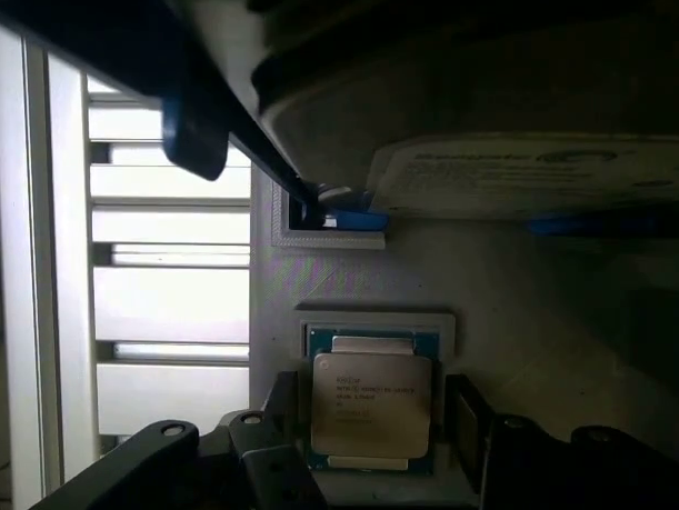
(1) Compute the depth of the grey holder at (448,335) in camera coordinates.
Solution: Approx. 0.154 metres.
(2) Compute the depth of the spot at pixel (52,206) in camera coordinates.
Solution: Approx. 0.175 metres.
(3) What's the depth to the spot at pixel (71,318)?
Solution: Approx. 0.176 metres.
